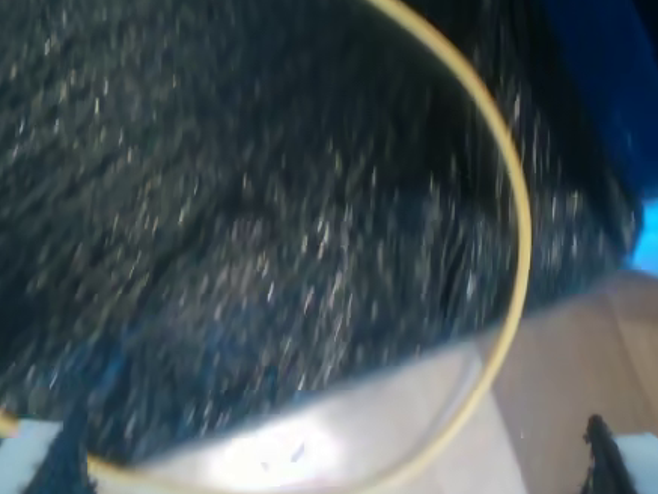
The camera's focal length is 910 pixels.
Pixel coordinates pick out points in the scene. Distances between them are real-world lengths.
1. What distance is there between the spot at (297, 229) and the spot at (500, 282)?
10.7 cm
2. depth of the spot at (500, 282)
46.9 cm
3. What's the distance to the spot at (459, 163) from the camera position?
48.1 cm
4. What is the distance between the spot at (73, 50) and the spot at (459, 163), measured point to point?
20.8 cm
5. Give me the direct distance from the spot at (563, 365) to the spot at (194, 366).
20.2 cm
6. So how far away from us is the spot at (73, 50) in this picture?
47.0 cm
